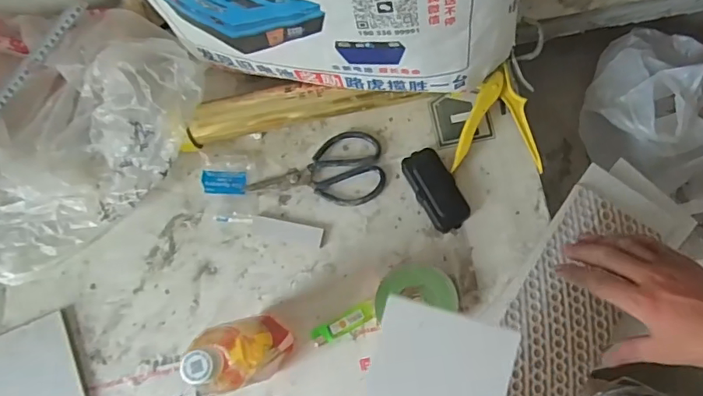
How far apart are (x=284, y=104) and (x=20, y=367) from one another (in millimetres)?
459

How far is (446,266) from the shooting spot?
648 millimetres

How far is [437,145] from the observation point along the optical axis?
26.85 inches

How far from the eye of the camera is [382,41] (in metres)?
0.520

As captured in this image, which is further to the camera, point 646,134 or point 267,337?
point 646,134

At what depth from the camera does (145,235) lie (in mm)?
719

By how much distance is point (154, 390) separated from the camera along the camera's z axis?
0.678 meters

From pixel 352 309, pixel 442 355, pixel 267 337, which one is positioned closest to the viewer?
pixel 442 355

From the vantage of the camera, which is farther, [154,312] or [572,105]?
[572,105]

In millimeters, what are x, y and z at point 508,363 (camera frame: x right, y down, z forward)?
(141, 147, 449)

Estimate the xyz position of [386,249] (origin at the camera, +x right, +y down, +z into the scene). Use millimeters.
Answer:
(49, 65, 666)

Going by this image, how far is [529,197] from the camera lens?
646 millimetres

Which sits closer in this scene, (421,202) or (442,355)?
(442,355)

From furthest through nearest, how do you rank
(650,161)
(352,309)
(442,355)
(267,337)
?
(650,161) → (352,309) → (267,337) → (442,355)

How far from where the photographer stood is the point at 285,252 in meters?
0.684

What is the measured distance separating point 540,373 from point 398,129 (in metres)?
0.353

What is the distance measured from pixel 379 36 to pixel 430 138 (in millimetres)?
206

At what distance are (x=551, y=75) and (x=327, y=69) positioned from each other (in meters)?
0.410

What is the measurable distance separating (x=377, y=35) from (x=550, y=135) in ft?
1.395

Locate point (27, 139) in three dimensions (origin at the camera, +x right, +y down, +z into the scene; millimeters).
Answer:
(-394, -75, 723)

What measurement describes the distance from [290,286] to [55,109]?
0.378 meters

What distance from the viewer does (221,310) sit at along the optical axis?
0.688m

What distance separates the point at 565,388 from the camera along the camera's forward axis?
577 mm
